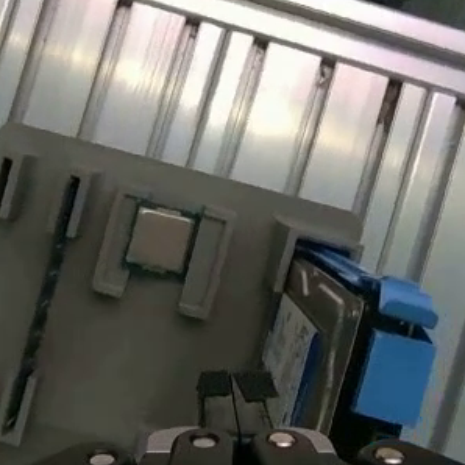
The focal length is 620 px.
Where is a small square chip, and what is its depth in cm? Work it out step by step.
Pixel: (159, 237)
Edges: (153, 270), (168, 209)
Size in the image = sqrt((168 - 153)^2 + (270 - 209)^2) = 63 px
Real size ≈ 3.3 cm
Distance from the camera = focal length * real size / size in the image = 620 * 3.3 / 63 = 32.5 cm
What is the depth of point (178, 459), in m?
0.11
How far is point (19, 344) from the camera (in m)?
0.34
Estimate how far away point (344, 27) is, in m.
0.36
